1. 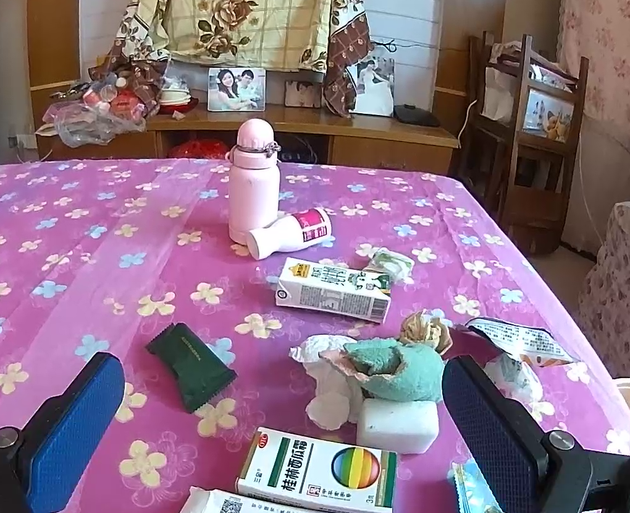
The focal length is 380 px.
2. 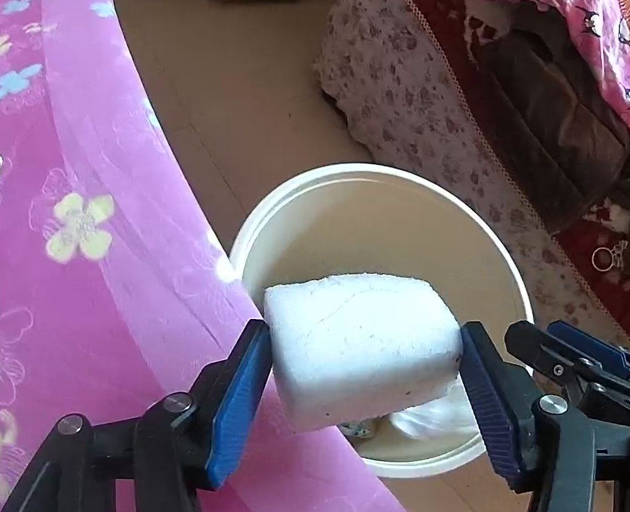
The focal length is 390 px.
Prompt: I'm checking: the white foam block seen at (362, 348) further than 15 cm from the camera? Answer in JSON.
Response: {"result": false}

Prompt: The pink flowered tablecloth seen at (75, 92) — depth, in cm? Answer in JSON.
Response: {"result_cm": 19.6}

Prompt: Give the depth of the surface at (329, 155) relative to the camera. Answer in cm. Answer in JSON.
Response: {"result_cm": 85.4}

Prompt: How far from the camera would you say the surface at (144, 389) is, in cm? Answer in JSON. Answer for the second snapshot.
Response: {"result_cm": 13.5}

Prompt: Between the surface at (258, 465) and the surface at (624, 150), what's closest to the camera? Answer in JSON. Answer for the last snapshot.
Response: {"result": "surface at (258, 465)"}

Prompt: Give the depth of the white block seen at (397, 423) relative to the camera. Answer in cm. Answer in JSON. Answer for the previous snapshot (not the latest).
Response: {"result_cm": 25.0}

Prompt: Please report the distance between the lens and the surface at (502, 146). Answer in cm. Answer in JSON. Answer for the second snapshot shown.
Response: {"result_cm": 48.3}

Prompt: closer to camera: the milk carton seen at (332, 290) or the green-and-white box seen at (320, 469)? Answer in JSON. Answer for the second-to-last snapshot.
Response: {"result": "green-and-white box"}

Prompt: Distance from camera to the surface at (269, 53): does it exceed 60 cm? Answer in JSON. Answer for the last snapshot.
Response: {"result": true}

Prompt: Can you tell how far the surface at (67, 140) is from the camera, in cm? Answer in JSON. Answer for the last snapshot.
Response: {"result_cm": 17.8}

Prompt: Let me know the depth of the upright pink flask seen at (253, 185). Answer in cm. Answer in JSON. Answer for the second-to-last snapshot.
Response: {"result_cm": 47.2}

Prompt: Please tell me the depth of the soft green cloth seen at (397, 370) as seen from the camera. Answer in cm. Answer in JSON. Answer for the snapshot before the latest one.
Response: {"result_cm": 23.2}

